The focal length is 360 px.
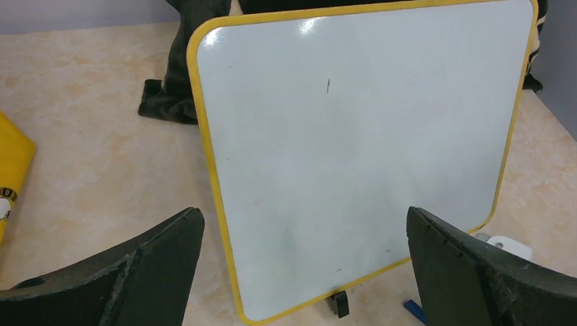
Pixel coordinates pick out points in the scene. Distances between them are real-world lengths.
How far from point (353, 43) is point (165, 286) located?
0.743ft

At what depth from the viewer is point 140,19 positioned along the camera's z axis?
56.2 cm

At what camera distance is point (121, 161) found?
437 mm

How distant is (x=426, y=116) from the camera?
1.104 feet

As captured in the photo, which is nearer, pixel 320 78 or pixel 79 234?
pixel 320 78

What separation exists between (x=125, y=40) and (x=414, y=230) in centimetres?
54.0

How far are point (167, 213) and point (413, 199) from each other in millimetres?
277

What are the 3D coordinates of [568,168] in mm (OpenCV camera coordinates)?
(476, 10, 579)

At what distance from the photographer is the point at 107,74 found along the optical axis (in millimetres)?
503

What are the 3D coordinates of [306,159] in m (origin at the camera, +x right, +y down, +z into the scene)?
(0.016, -0.003, 0.296)

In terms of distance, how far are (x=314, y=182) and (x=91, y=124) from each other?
1.035ft

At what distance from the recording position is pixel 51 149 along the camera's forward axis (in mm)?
429

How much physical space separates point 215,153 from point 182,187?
0.193 metres

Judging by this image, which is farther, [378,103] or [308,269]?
[308,269]

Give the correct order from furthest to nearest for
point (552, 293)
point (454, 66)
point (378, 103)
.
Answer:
point (454, 66) → point (378, 103) → point (552, 293)

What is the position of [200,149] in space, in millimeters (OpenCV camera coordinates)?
(-114, -17, 466)

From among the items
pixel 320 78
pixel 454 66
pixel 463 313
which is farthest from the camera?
pixel 454 66

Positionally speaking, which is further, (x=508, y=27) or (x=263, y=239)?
(x=508, y=27)

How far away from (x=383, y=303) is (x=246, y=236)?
0.677 ft

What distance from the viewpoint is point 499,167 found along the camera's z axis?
1.376ft

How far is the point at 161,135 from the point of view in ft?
1.530

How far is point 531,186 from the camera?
0.542 m

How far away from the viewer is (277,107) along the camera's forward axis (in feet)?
0.877
